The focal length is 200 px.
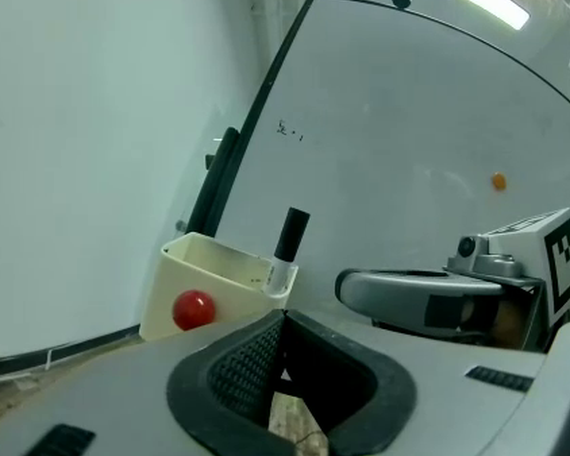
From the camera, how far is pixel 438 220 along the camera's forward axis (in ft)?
0.866

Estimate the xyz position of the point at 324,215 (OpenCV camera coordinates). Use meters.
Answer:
(0.054, -0.017, 0.272)

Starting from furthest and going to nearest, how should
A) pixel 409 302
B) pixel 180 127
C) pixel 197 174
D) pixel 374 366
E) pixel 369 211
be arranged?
1. pixel 197 174
2. pixel 180 127
3. pixel 369 211
4. pixel 409 302
5. pixel 374 366

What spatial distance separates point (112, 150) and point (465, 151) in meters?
1.517

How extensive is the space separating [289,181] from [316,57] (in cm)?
29.2

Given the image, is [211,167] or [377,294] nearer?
[377,294]

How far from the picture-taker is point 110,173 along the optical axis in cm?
95.2

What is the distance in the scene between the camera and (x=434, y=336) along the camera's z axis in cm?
9.8

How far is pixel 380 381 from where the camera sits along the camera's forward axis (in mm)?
52

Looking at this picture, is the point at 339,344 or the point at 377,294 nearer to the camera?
the point at 339,344

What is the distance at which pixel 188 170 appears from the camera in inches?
63.75

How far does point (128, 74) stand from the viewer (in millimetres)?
828

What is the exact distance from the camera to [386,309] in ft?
0.361

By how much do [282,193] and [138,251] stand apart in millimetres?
1487

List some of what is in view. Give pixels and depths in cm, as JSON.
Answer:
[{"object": "cream holder", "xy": [208, 275], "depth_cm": 15.5}, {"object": "red ball", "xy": [195, 310], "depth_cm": 13.4}, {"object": "whiteboard marker", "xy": [289, 251], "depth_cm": 16.2}]

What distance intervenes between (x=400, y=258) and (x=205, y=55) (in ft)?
6.790

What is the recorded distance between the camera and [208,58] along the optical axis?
4.584 feet

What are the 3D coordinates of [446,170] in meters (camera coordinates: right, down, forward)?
(0.267, -0.091, 0.278)
